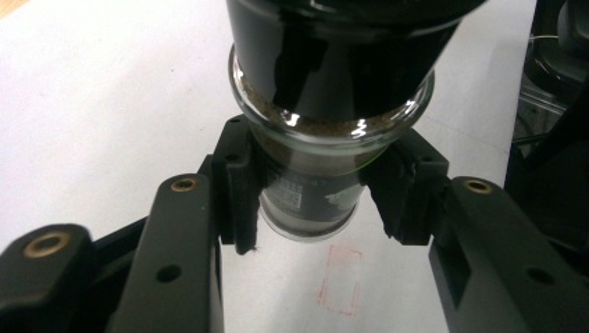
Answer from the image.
**Question:** Grasp planning: width of the faint red rectangle seen at (341, 287)? (in metres)
**Answer:** Around 0.024 meters, I'd say.

**Question:** camera to the faint red rectangle seen at (341, 287) distance pls
(in metres)
**Answer:** About 0.209 meters from the camera.

